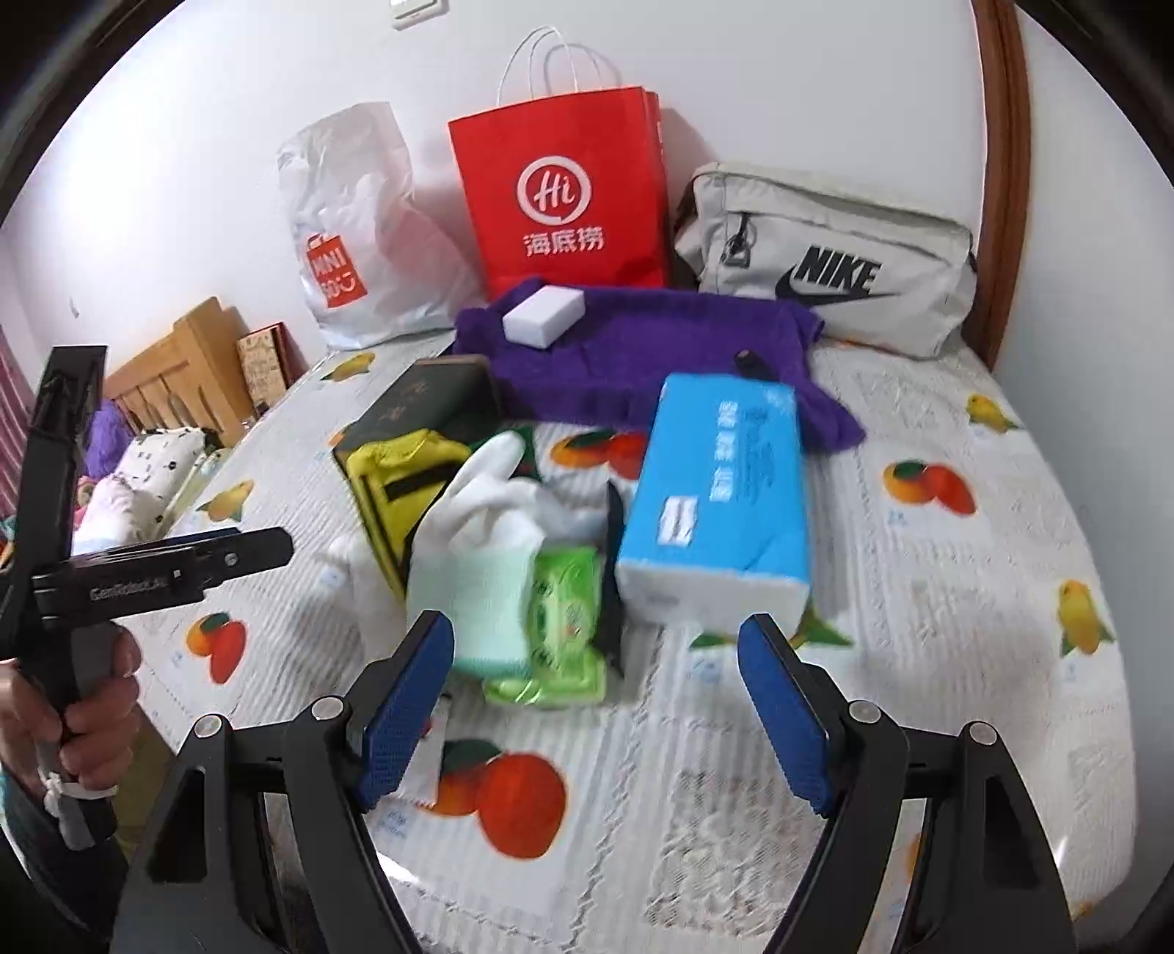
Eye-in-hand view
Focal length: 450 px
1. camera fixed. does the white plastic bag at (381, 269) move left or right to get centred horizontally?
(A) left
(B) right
(B) right
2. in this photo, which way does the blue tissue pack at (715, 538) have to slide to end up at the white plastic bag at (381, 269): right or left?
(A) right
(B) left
(B) left
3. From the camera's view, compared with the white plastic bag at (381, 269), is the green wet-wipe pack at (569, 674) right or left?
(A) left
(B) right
(B) right
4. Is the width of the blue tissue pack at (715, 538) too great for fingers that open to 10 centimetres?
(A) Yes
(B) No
(B) No
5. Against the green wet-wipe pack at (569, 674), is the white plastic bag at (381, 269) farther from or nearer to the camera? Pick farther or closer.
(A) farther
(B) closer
(A) farther
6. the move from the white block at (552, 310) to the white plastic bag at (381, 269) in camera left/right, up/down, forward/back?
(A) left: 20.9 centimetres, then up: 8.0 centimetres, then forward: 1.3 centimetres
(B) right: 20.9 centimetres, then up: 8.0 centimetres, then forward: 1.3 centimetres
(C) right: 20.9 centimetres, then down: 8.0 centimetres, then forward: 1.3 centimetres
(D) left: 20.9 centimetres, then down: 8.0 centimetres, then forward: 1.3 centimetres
(A) left: 20.9 centimetres, then up: 8.0 centimetres, then forward: 1.3 centimetres
